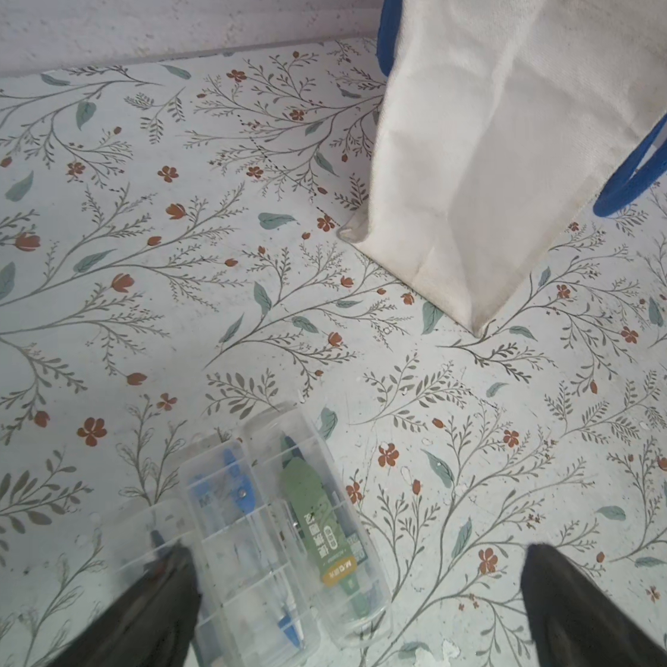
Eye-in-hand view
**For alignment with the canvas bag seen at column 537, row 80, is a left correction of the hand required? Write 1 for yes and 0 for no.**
0

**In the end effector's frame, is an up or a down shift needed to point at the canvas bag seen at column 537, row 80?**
up

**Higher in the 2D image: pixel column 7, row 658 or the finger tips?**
the finger tips

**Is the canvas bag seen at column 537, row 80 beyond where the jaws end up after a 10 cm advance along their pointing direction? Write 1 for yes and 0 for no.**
1

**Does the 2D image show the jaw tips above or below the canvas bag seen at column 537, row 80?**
below

